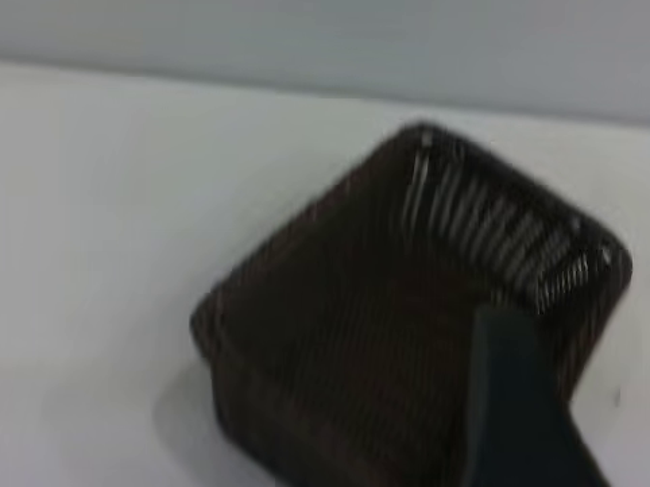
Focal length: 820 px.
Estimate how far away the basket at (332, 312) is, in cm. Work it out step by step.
Real size: about 27.8 cm
Opposite edges: (255, 456), (562, 199)
Size in the image = sqrt((562 - 255)^2 + (456 - 199)^2) = 400 px
Distance from the camera = focal length * real size / size in the image = 820 * 27.8 / 400 = 57.0 cm
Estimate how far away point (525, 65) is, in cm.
82.3
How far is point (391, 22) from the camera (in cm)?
76.6
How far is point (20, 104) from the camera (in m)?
0.690
